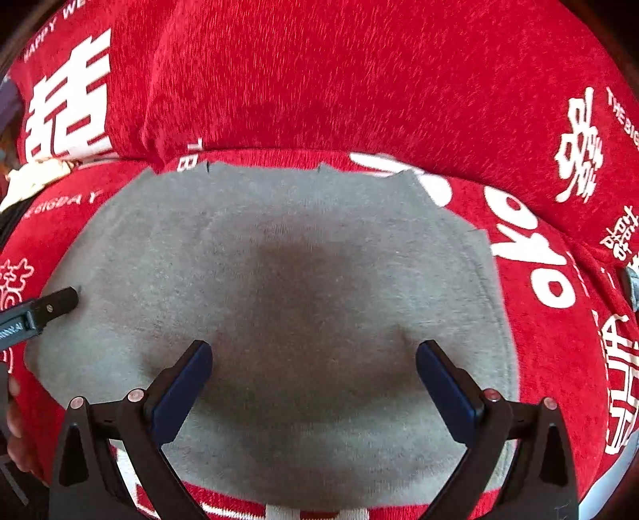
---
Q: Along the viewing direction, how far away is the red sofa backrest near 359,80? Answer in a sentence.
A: The distance from the camera to the red sofa backrest near 359,80 comes out to 0.184m.
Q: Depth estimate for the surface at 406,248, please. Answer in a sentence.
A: Judging by eye, the surface at 406,248 is 0.178m from the camera.
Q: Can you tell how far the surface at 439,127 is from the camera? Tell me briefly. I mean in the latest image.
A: The surface at 439,127 sits 0.210m from the camera.
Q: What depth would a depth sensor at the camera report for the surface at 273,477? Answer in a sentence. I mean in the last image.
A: Along the camera's viewing axis, the surface at 273,477 is 0.093m out.
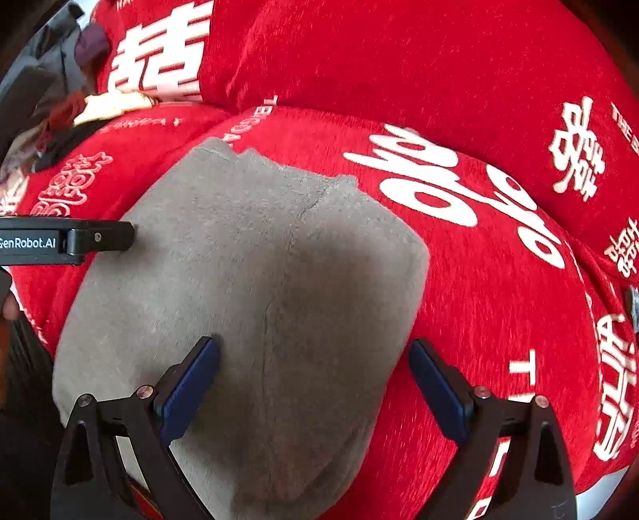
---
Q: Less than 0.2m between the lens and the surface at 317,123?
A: No.
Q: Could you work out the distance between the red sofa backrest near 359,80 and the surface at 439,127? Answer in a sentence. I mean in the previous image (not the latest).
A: Going straight from the red sofa backrest near 359,80 to the surface at 439,127 covers 0.101m.
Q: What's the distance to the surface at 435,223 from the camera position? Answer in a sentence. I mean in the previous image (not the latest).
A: Seen from the camera, the surface at 435,223 lies at a depth of 0.196m.
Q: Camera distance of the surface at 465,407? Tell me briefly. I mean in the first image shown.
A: The surface at 465,407 appears at a camera distance of 0.063m.
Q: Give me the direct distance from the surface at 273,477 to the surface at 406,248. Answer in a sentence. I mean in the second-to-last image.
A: Between the surface at 273,477 and the surface at 406,248, the distance is 0.175m.
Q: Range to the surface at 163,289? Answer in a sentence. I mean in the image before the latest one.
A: The distance from the camera to the surface at 163,289 comes out to 0.153m.
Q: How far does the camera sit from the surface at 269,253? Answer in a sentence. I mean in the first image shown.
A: The distance from the camera to the surface at 269,253 is 0.173m.
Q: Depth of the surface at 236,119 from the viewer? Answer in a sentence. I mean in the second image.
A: Seen from the camera, the surface at 236,119 lies at a depth of 0.350m.
